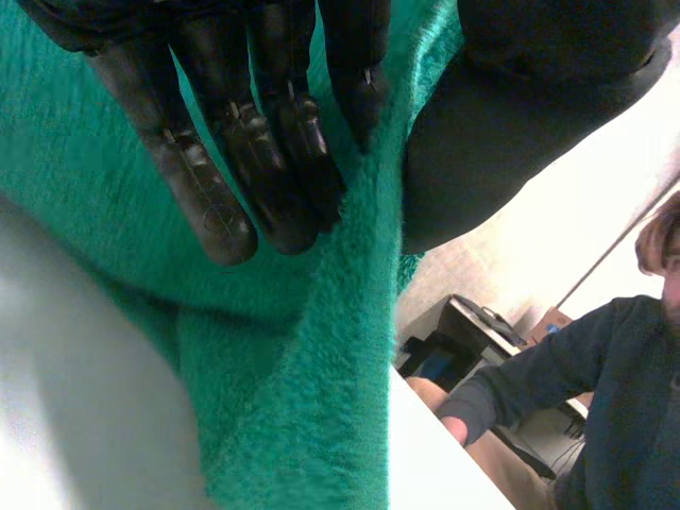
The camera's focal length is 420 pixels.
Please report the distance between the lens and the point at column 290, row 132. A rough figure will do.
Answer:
14 centimeters
